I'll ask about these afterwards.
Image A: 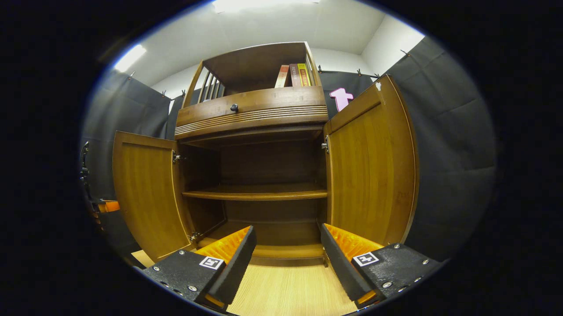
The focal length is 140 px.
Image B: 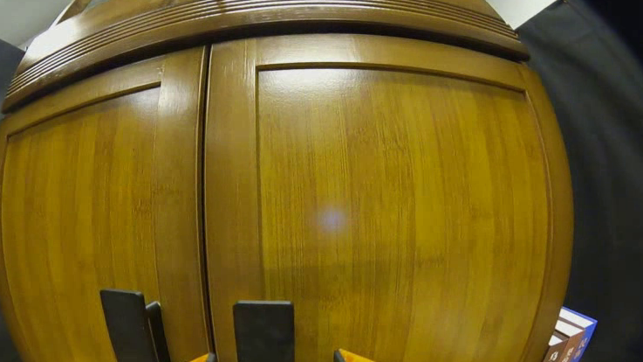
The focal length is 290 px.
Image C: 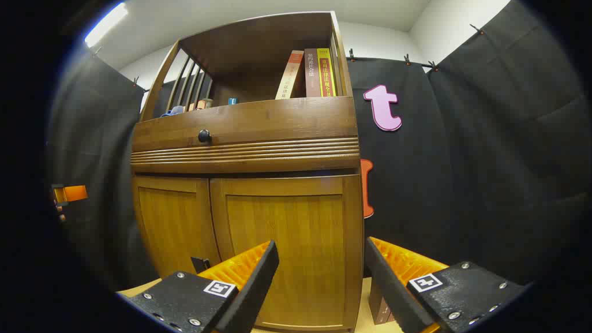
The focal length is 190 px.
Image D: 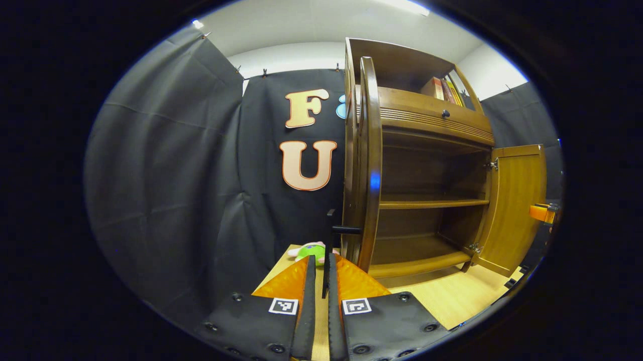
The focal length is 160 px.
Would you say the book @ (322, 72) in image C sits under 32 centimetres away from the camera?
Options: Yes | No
No
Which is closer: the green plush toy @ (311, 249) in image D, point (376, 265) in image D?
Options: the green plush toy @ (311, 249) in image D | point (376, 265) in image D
point (376, 265) in image D
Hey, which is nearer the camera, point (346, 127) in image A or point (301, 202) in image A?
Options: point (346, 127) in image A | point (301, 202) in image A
point (346, 127) in image A
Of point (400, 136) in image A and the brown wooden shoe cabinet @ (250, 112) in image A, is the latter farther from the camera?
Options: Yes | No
Yes
